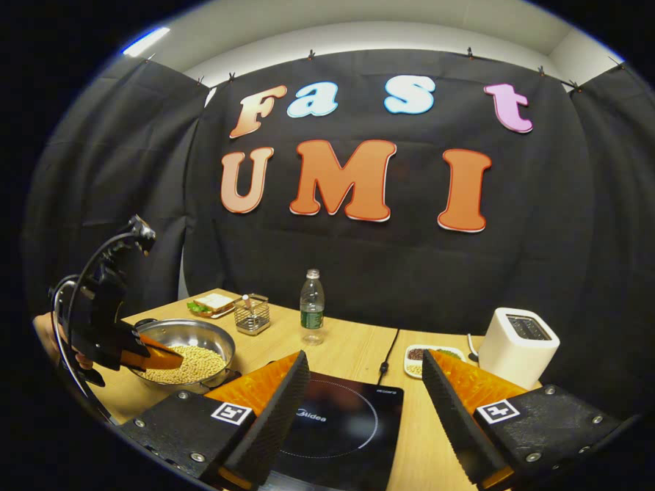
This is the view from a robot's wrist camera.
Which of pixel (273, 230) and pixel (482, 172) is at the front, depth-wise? Pretty sure it's pixel (482, 172).
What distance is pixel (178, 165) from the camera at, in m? The camera is 0.942m from pixel (178, 165).
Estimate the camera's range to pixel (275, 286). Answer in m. About 0.886m from the camera.
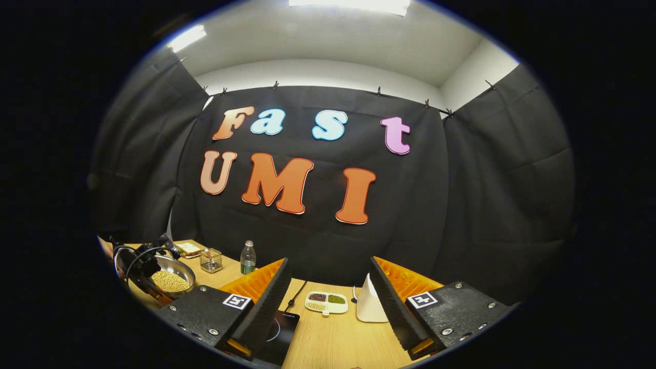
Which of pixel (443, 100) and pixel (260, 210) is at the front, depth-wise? Pretty sure it's pixel (260, 210).
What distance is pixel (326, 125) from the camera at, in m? The camera is 0.761m from pixel (326, 125).
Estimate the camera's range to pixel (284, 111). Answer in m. About 0.797m from the camera.
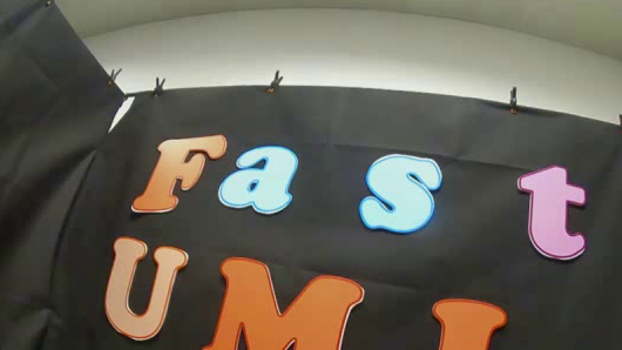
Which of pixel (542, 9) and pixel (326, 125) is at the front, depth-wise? Pretty sure it's pixel (326, 125).
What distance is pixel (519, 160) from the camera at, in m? The camera is 0.765m from pixel (519, 160).
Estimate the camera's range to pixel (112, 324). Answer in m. About 0.841m from the camera.
